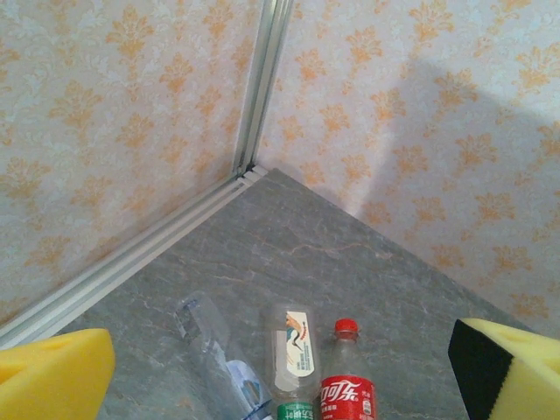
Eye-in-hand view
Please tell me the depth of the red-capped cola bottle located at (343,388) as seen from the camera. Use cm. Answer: 37.8
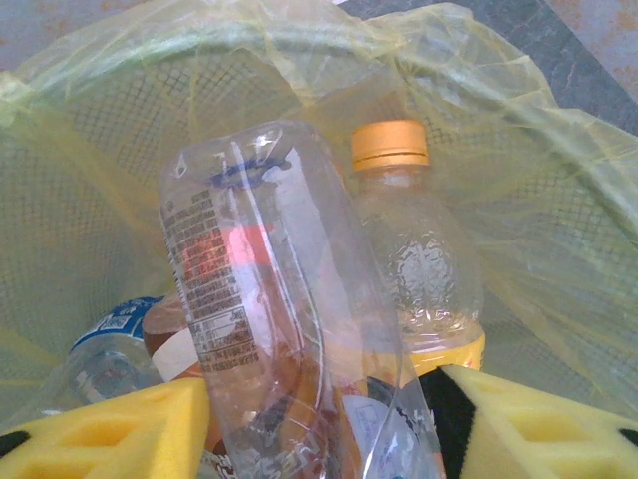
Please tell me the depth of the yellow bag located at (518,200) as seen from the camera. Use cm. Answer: 15.2
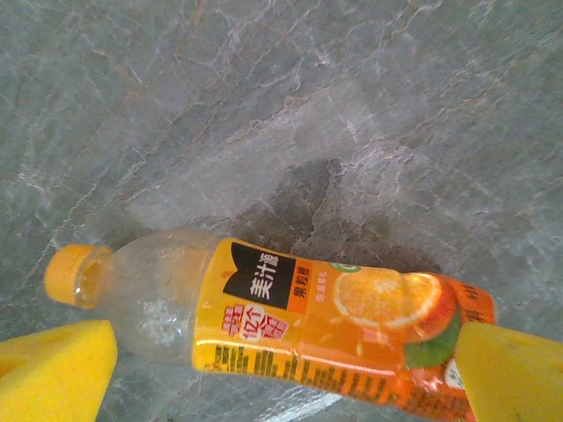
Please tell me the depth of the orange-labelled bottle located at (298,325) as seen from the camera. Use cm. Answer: 13.9
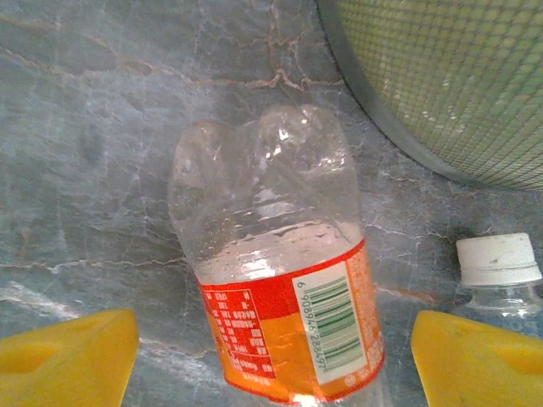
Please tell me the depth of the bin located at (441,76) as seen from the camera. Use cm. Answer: 10.5
